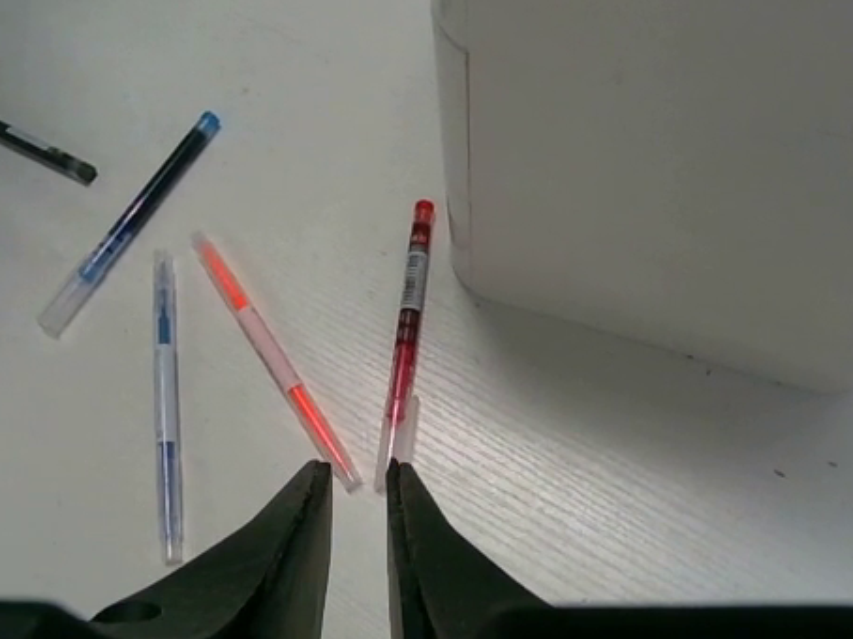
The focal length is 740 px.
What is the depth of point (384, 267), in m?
0.357
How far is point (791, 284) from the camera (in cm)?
24.9
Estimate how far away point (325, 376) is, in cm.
34.3
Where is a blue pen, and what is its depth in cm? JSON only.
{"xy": [91, 273], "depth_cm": 37.0}
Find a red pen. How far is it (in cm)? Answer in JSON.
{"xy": [399, 425], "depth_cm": 32.7}
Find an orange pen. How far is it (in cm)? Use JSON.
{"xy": [220, 273], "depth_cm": 36.2}
